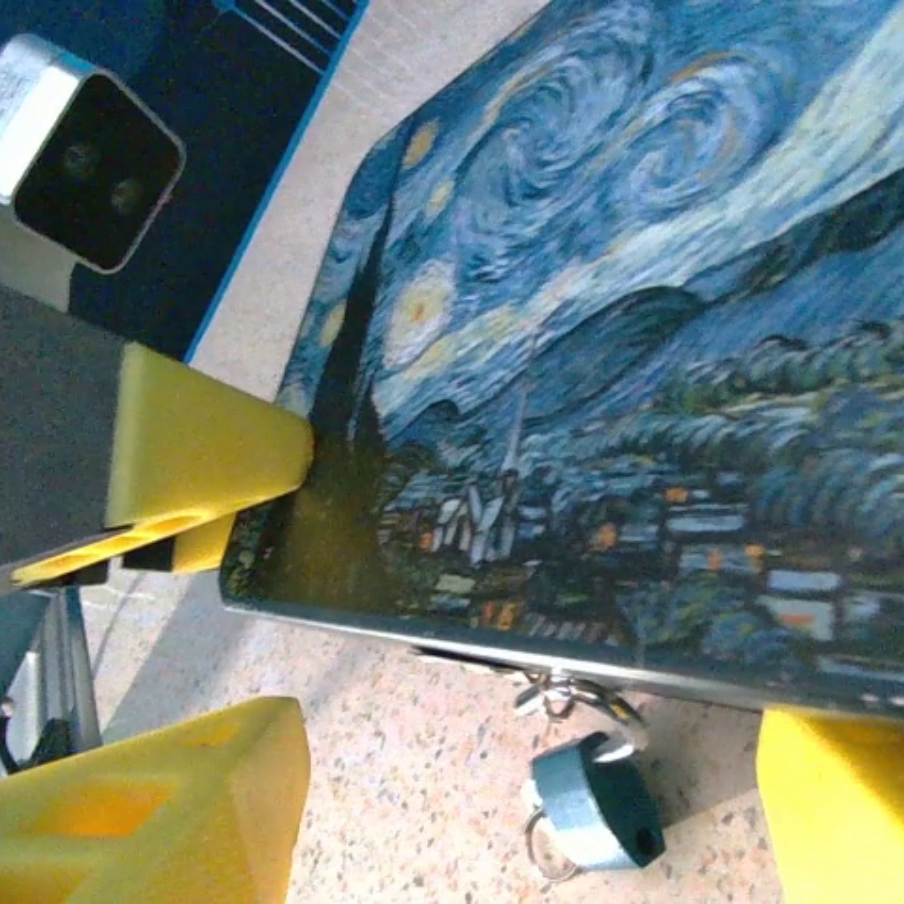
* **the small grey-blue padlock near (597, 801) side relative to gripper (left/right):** Right.
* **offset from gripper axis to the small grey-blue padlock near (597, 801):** Right 13 mm, then down 46 mm.
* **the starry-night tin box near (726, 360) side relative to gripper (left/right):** Right.
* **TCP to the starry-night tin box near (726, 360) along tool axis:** 7 mm.
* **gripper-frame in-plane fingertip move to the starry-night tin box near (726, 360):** Right 20 mm, then up 47 mm.
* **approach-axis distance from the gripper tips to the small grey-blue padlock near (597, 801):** 27 mm.
